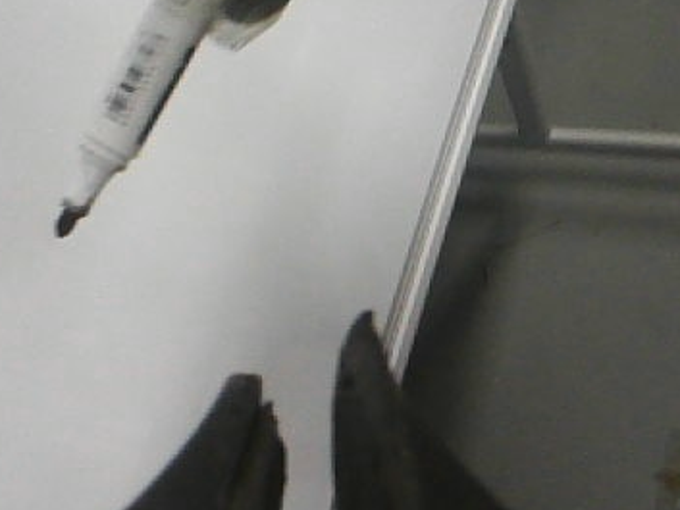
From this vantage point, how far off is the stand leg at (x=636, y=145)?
48.8 in.
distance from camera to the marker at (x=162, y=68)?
8.8 in.
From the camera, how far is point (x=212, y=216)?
15.6 in.
